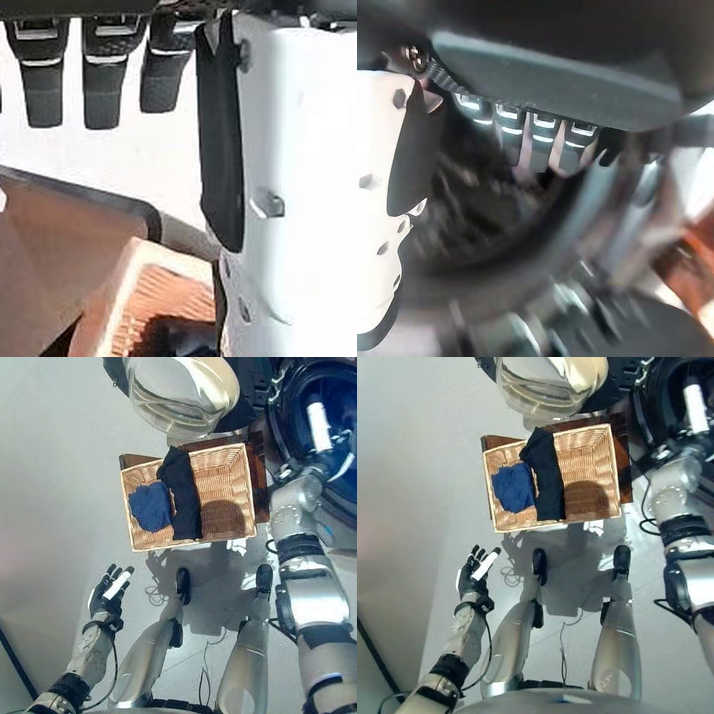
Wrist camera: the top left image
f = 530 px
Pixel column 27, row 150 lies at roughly 530 mm from the camera.
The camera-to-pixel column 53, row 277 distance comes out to 540 mm.
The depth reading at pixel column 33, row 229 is 528 mm.
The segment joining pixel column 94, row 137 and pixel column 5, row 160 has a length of 109 mm.
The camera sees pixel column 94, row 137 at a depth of 583 mm.
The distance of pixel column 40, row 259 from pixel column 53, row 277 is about 24 mm.
